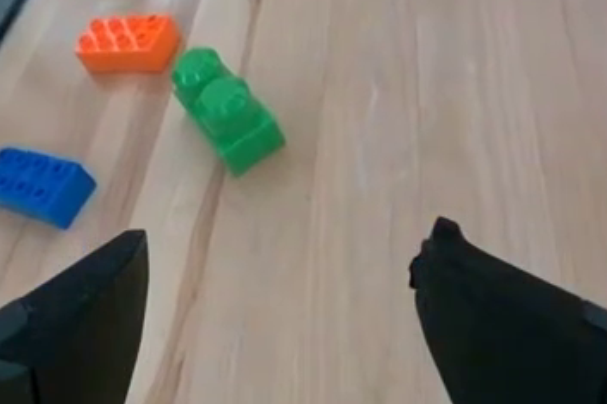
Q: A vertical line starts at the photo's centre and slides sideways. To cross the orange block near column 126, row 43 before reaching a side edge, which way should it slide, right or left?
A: left
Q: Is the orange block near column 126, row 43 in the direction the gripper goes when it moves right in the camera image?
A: no
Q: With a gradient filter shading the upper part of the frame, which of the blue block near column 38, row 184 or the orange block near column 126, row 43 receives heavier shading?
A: the orange block
